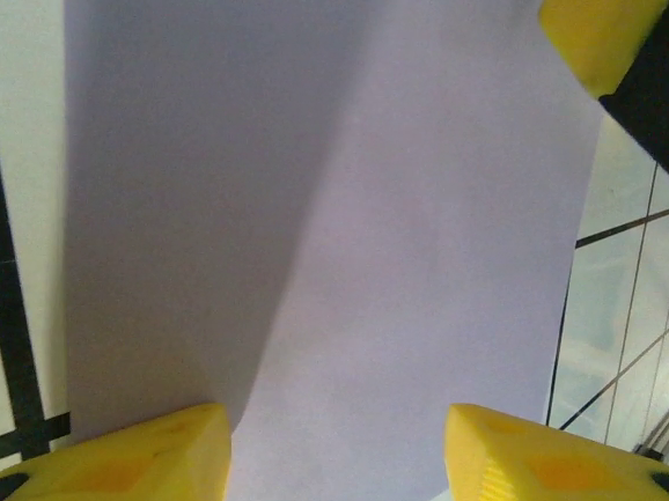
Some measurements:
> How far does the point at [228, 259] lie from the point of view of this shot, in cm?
roughly 8.7 centimeters
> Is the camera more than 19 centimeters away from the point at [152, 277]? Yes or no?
no
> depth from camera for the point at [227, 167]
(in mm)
roughly 83 millimeters
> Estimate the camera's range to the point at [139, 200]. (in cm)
roughly 7.4 centimeters
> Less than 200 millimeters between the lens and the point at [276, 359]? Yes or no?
yes
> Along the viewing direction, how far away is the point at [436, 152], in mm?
roughly 123 millimeters
